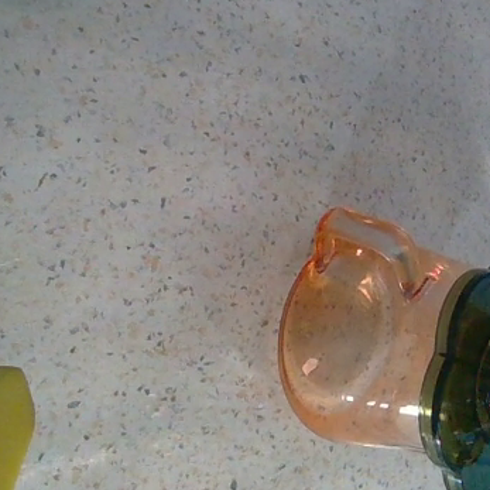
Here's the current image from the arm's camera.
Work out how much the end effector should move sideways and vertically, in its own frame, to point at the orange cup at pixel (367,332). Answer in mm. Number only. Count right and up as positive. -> 36, -81
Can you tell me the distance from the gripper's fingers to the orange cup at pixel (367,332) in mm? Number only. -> 143
